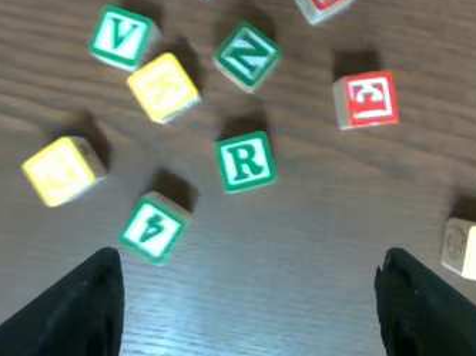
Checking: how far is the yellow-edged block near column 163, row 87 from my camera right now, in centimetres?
Around 27cm
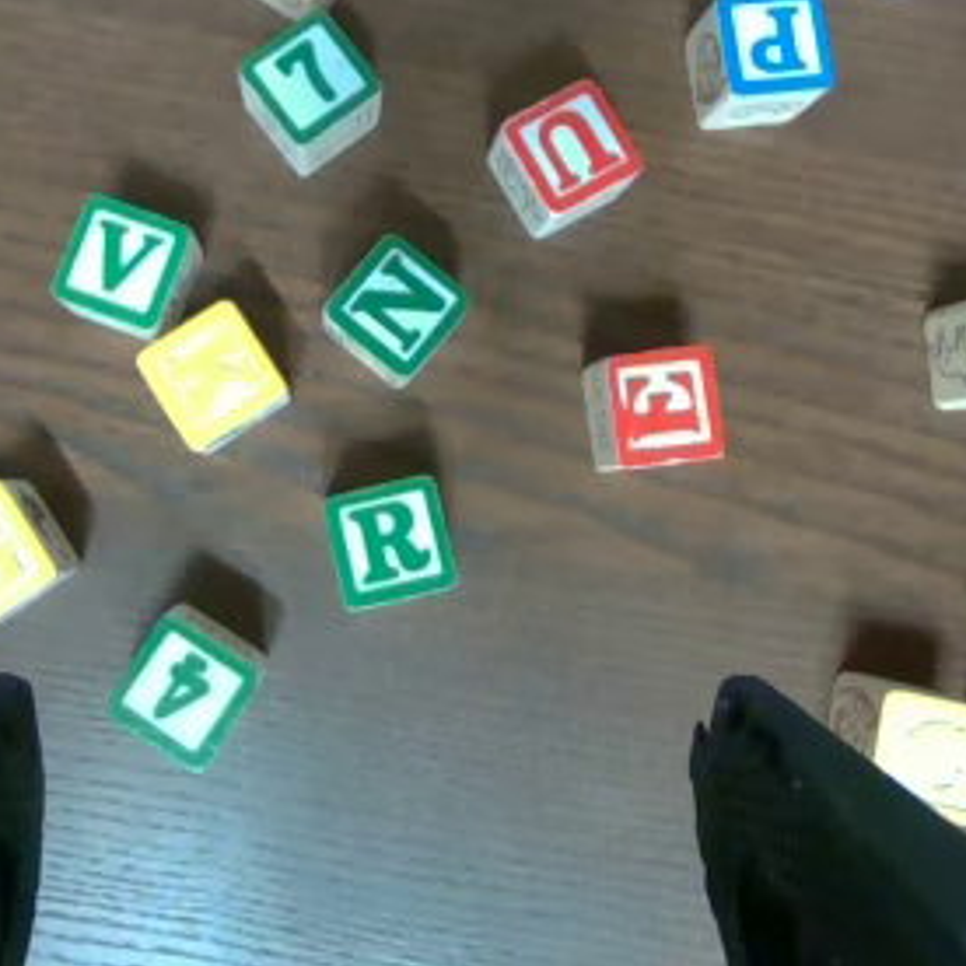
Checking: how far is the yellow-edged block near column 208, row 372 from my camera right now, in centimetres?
Around 30cm
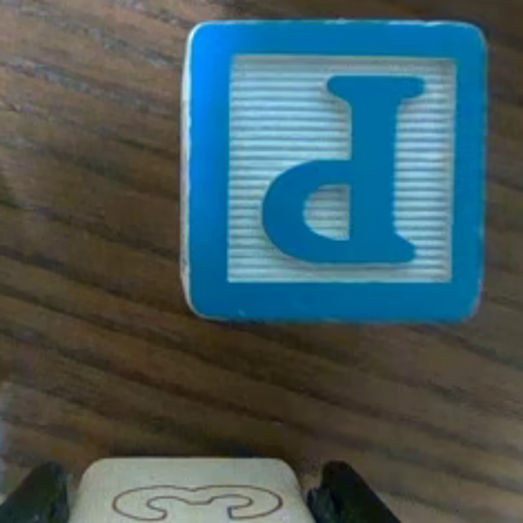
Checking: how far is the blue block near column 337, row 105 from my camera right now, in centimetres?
Around 7cm
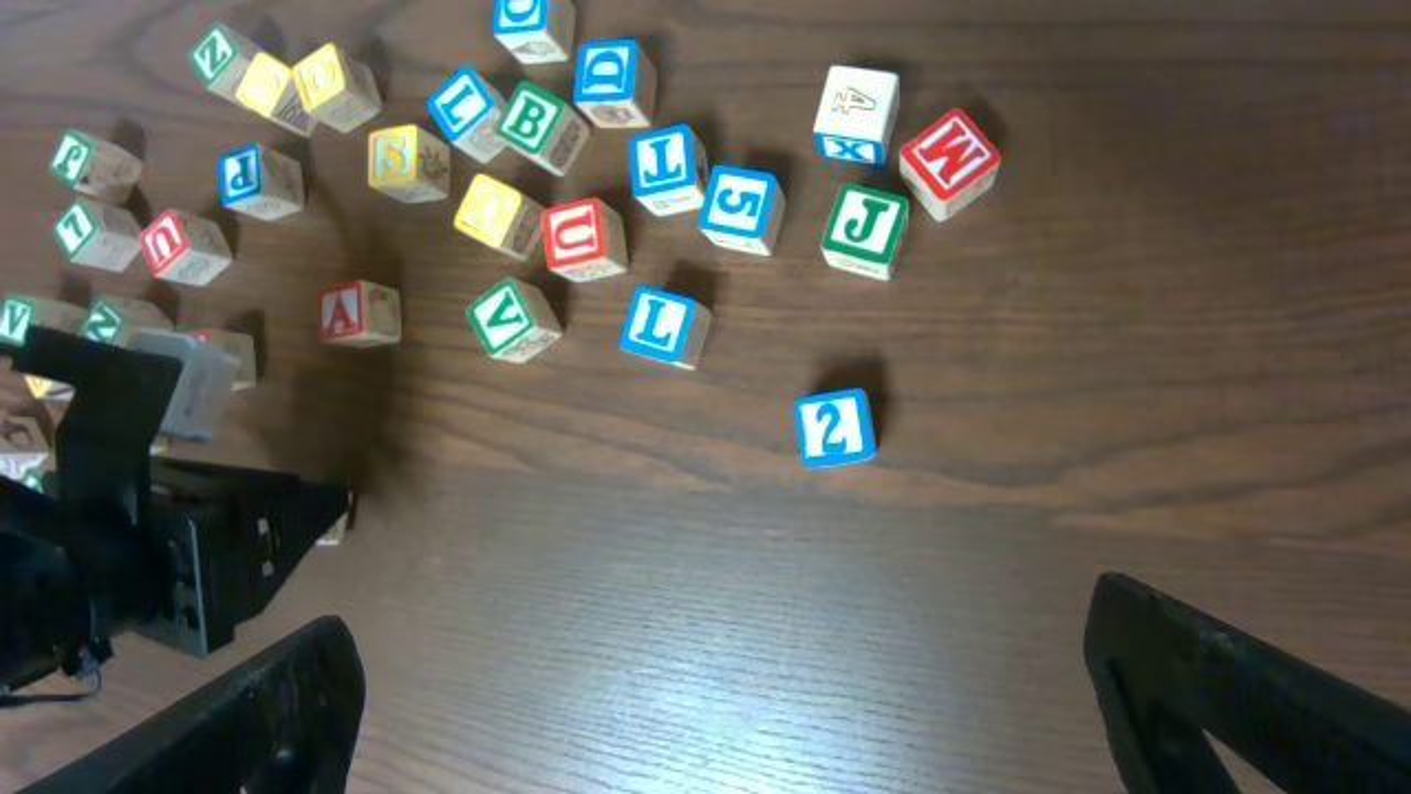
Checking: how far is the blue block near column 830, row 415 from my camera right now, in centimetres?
Around 30cm
